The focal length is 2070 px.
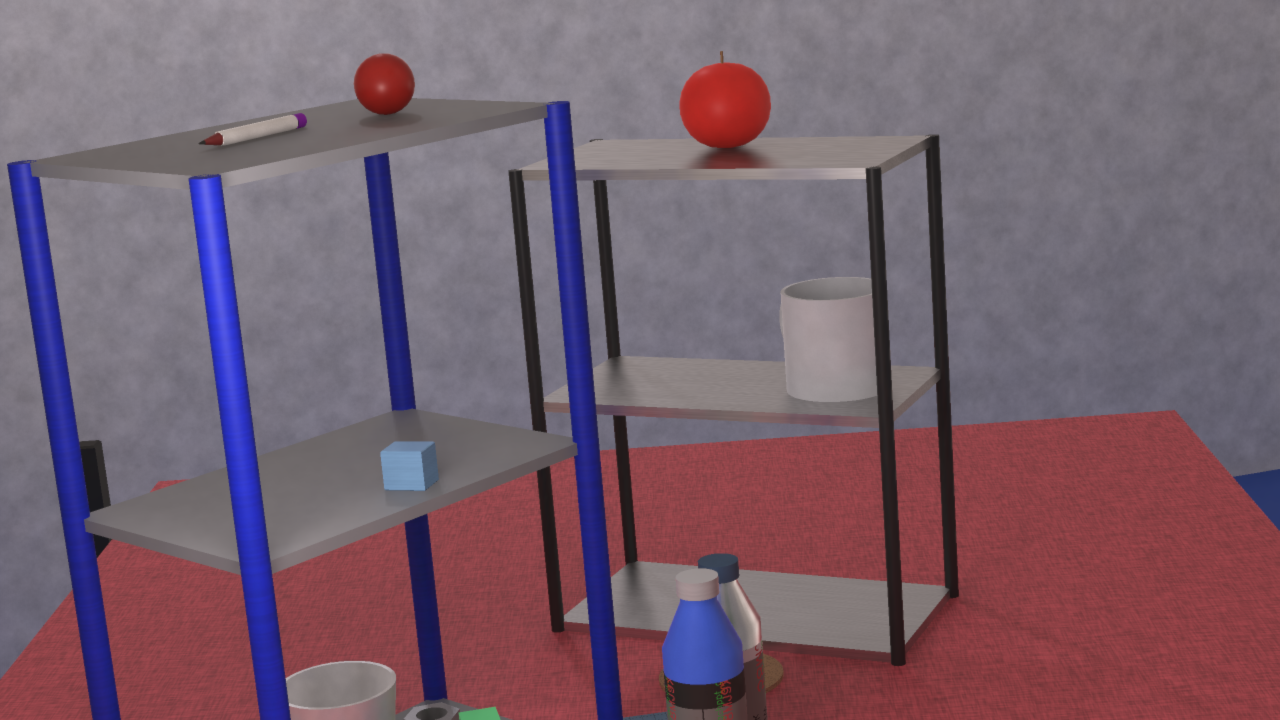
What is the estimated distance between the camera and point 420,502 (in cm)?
139.6

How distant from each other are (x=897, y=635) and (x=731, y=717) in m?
0.290

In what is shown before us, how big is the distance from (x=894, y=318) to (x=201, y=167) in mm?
3384

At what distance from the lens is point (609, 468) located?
2310 millimetres

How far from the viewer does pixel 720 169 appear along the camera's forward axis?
5.474ft

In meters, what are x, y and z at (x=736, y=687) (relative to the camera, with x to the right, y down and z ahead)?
(0.068, 0.230, 1.454)

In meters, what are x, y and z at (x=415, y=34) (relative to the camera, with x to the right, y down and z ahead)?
(-0.449, -0.651, 4.144)

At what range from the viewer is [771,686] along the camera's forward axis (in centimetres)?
168.2

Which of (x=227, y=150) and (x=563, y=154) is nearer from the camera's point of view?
(x=227, y=150)

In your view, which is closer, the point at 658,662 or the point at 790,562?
the point at 658,662

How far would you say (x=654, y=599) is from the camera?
6.162 ft

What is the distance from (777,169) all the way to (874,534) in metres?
0.513

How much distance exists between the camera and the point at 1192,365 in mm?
4780

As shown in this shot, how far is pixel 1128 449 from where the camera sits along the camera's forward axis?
87.76 inches

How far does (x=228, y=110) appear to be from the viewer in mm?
4080

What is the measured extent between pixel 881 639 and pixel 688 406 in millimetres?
255

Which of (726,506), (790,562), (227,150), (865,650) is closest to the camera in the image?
(227,150)
